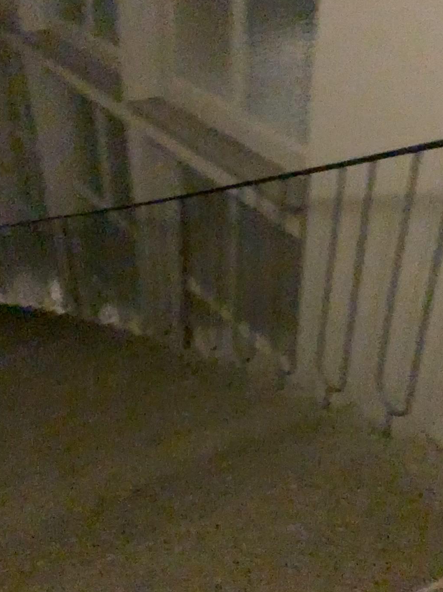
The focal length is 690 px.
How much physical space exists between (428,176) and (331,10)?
2.10 feet

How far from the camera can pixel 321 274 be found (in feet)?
8.68

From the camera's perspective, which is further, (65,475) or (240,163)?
(240,163)

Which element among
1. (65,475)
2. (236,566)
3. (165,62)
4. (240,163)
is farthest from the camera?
(165,62)

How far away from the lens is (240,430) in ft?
7.42

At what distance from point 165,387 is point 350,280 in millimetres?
959

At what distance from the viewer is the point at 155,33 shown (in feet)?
12.2

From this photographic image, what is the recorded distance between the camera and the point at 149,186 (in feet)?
13.7

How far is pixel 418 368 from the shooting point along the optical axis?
7.92 feet

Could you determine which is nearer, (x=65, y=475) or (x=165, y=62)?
(x=65, y=475)

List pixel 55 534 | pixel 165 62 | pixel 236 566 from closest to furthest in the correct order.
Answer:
pixel 236 566
pixel 55 534
pixel 165 62

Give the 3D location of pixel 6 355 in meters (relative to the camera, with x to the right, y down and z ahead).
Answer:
(-1.37, 0.38, 4.50)

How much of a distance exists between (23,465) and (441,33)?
6.28 ft

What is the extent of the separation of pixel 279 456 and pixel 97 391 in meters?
1.34

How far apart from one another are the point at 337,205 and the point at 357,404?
28.7 inches

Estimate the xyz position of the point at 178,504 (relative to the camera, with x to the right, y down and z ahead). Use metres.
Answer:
(-0.11, 0.54, 1.82)

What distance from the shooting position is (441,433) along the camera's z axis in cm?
246

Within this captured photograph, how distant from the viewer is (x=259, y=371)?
2.76 metres

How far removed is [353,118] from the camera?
2306mm

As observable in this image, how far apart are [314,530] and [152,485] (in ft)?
1.80

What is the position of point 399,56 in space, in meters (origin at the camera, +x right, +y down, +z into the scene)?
(0.54, -0.73, 2.05)

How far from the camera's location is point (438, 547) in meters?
1.56

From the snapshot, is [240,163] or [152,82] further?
[152,82]
